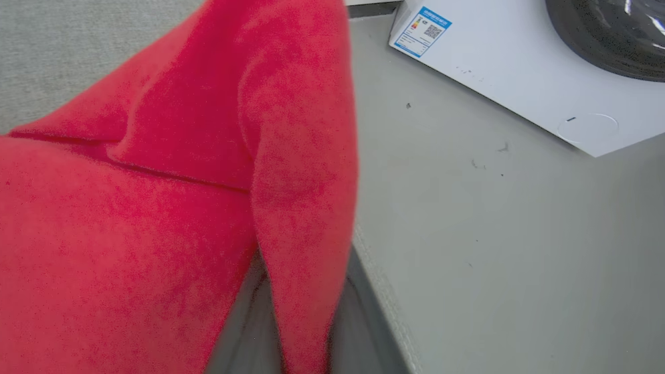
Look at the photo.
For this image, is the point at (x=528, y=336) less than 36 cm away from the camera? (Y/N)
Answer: N
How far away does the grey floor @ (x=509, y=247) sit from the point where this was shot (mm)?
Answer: Roughly 724 mm.
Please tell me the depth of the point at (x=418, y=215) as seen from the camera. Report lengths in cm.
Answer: 66.4 cm.
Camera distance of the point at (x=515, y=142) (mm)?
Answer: The camera is 839 mm from the point at (x=515, y=142).
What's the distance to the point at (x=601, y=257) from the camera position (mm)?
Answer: 823 mm.
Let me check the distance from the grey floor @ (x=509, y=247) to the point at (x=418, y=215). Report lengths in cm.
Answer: Somewhere around 22.6 cm.
